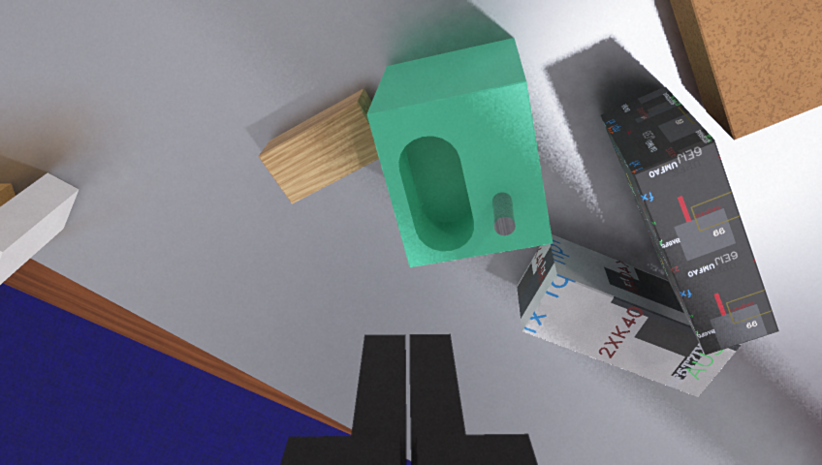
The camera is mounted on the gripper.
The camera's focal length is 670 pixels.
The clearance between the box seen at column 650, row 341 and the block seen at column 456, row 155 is 4 cm.
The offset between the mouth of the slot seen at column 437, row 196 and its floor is 3 cm.
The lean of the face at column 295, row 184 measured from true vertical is 90°.
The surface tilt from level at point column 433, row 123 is 0°.
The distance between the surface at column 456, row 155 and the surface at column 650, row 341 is 15 cm.
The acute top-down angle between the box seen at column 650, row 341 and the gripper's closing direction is 22°.
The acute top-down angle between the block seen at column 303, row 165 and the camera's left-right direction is 30°.
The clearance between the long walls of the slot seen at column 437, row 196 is 3 cm.
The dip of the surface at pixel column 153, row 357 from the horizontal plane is 0°.
